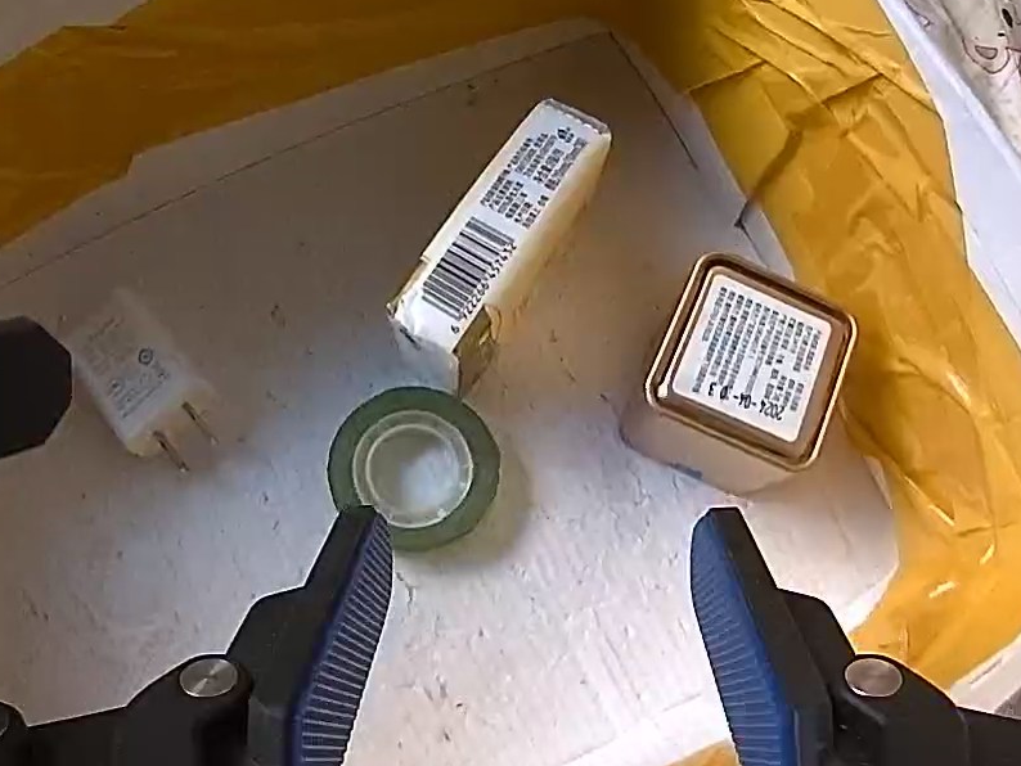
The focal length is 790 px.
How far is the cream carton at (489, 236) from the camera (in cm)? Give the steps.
True size: about 2.7 cm
Edge pixels: (451, 213), (542, 269)
Apparent size = sqrt((542 - 451)^2 + (269 - 213)^2) = 107 px
Depth = focal length * true size / apparent size = 790 * 2.7 / 107 = 19.9 cm
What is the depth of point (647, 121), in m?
0.26
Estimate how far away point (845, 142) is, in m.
0.18
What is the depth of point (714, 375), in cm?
18.9
